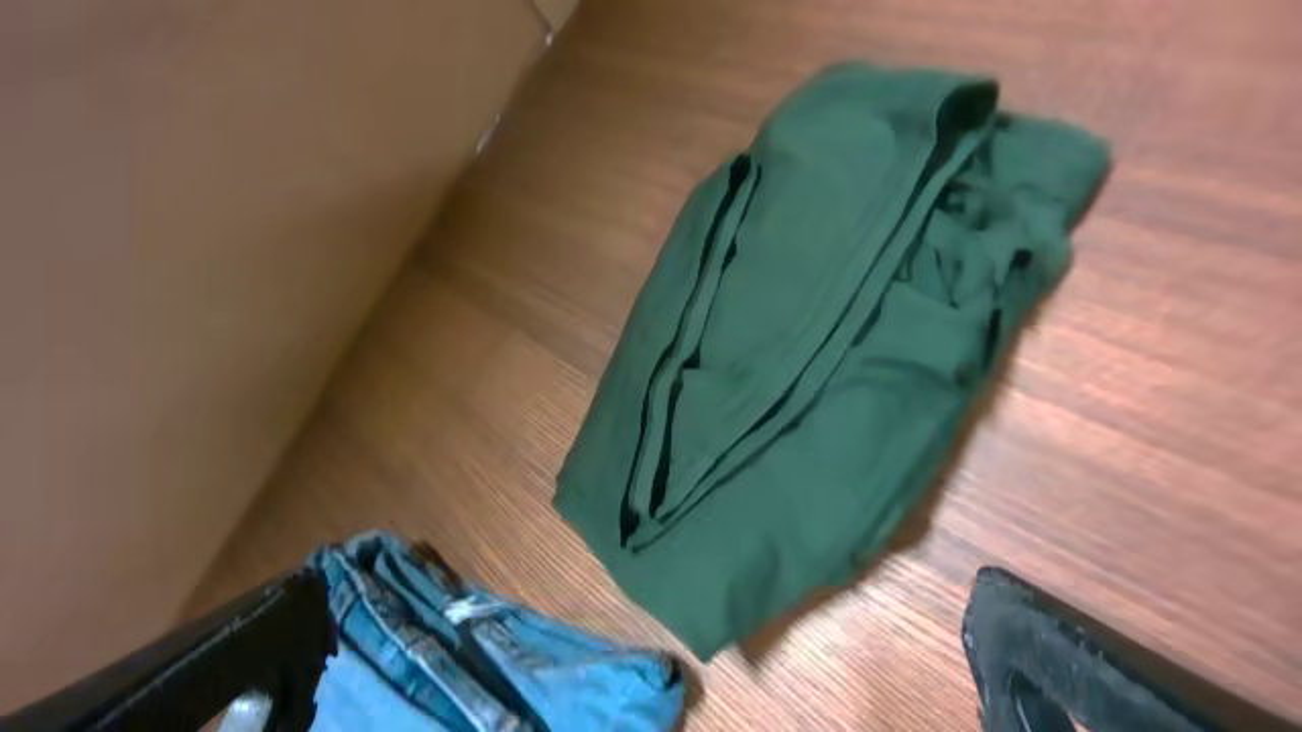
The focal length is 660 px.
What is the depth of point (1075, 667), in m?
0.072
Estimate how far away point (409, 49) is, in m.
0.349
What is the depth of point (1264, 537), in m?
0.196
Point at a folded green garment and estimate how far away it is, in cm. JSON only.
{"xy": [814, 346], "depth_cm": 22.7}
